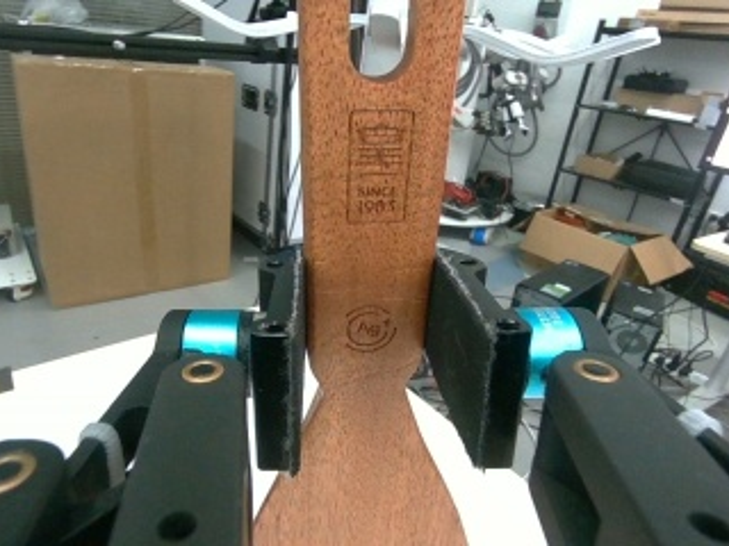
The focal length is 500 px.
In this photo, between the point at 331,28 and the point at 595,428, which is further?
the point at 331,28

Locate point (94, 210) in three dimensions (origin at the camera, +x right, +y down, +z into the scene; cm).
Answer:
(-99.8, -23.2, 173.9)

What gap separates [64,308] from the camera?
1.809m

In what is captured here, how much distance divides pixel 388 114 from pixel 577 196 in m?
3.403

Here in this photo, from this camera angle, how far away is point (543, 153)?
327.4cm

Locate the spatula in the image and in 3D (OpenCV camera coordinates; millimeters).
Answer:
(381, 283), at (3, 2, 94)

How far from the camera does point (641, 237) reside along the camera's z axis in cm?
257.4

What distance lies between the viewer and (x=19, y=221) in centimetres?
234.3

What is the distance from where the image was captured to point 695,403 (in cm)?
169.3

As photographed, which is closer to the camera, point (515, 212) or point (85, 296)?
point (85, 296)

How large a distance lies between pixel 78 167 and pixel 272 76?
0.881m

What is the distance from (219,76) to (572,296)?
1.489 meters

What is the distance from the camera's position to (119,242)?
6.041ft

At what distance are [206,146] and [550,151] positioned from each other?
2.239 meters

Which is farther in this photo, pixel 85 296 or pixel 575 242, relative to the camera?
pixel 575 242

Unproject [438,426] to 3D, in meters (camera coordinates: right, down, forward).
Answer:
(0.086, 0.183, 0.601)

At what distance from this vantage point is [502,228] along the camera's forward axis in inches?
129.71

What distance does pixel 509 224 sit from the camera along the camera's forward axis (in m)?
3.277
